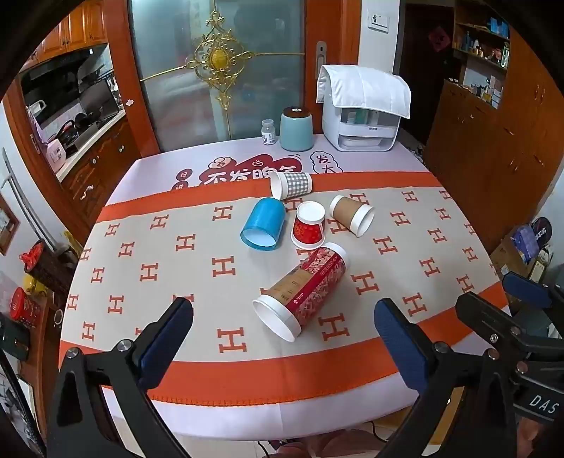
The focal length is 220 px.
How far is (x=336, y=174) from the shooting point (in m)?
0.62

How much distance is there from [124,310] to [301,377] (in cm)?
37.7

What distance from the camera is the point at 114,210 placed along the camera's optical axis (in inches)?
21.63

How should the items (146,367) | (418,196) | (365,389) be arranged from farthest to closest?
(418,196) > (365,389) > (146,367)

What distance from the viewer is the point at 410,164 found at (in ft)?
2.22

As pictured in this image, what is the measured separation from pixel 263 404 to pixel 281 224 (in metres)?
0.34

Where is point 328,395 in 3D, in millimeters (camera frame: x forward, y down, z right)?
(274, 249, 75)

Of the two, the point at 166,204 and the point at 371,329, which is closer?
the point at 371,329

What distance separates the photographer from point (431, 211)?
1.716ft

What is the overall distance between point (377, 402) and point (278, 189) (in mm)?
509

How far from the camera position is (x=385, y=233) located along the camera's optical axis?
0.47 metres

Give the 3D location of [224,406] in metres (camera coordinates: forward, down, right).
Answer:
(0.263, 0.267, -0.090)

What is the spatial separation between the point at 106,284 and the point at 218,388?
1.188 feet

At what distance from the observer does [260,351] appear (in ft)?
1.07

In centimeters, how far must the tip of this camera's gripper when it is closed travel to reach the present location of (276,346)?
24.7

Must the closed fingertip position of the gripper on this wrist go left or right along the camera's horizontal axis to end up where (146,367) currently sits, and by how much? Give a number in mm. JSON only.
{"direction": "left", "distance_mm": 52}

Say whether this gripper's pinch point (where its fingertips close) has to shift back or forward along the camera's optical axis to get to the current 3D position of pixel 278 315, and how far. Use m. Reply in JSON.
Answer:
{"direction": "forward", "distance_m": 0.153}

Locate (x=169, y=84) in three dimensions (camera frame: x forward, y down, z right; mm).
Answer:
(576, -579, -415)

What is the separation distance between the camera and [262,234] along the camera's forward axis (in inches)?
16.56

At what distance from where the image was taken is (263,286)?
401 mm

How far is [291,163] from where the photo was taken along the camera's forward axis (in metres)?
0.66

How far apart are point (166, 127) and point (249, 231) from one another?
67.4cm

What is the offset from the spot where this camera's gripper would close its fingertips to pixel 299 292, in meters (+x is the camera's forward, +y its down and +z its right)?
(0.178, 0.042, 0.026)

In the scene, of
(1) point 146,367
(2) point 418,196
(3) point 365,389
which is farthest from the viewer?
(2) point 418,196

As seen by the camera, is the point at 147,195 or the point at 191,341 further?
the point at 147,195

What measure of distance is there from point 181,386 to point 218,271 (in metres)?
0.24

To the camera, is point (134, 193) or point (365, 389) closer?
point (365, 389)
